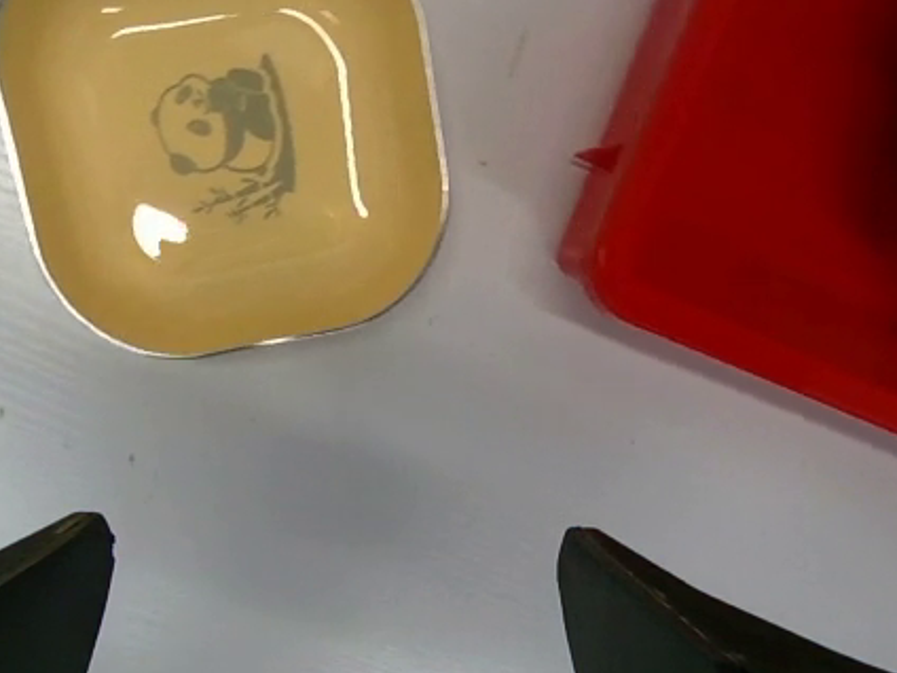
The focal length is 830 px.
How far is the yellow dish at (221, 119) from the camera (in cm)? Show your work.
Actual size ≈ 14.2 cm
Edge pixels: (14, 159), (433, 97)
Size in pixels = √((433 − 14)² + (159 − 97)²) = 424 px
Depth = focal length × actual size / size in pixels = 830 × 14.2 / 424 = 27.8 cm
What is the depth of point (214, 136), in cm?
30.7
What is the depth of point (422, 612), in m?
0.367
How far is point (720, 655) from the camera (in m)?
0.085
